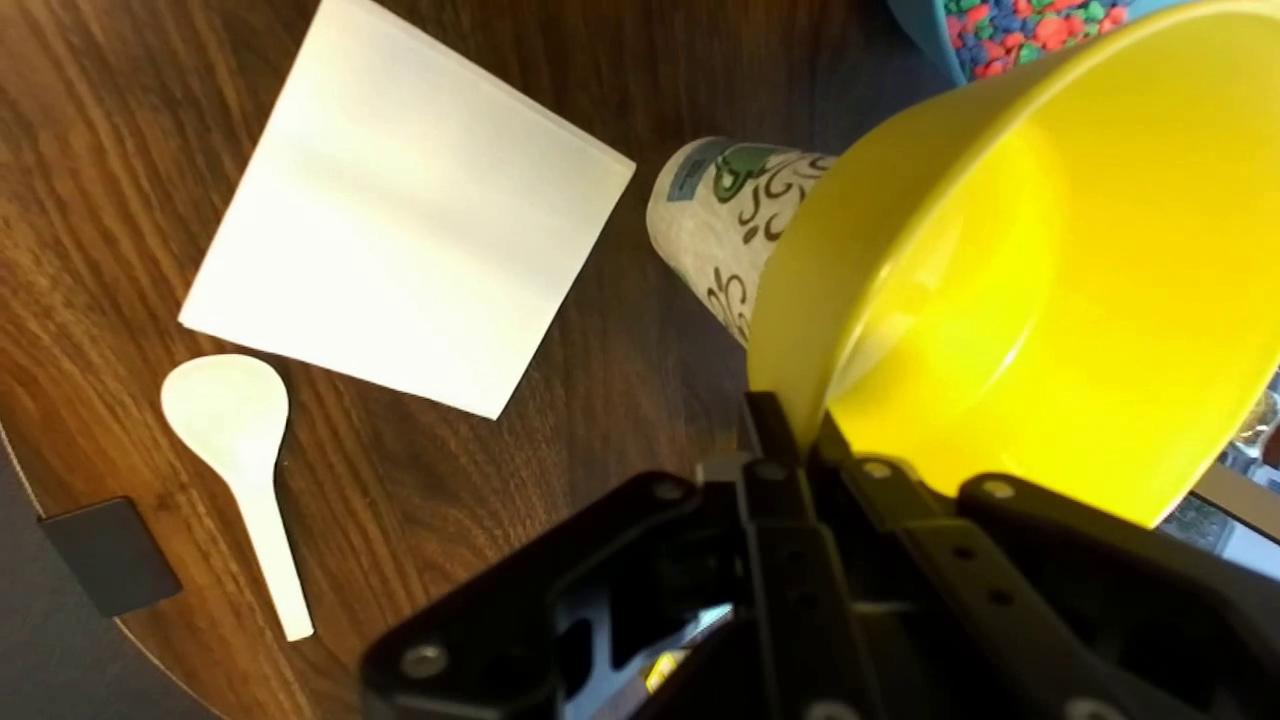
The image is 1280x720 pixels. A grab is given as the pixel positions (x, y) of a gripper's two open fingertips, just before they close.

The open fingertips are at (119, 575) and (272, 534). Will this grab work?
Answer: No

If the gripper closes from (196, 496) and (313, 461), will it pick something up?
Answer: Yes

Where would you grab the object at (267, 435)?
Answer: [[195, 491], [312, 462]]

